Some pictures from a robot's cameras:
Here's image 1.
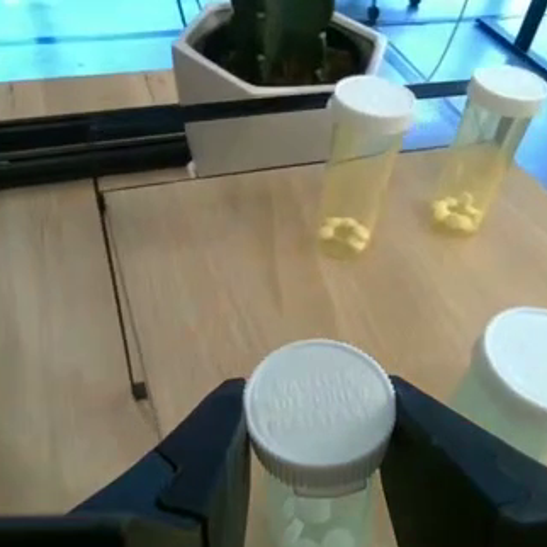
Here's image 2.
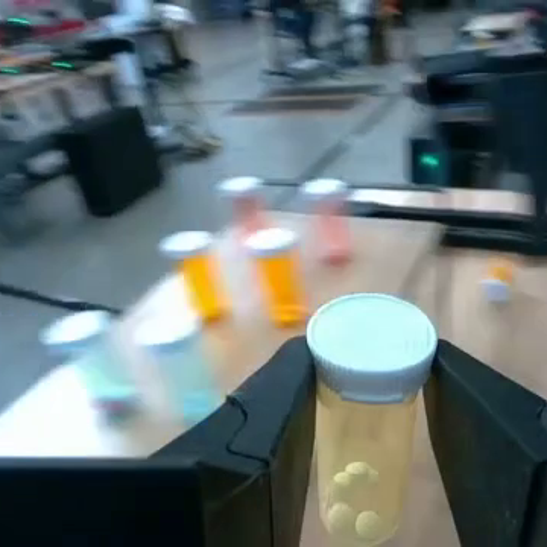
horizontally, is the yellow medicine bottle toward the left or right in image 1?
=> Right
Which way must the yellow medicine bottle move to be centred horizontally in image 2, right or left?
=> Right
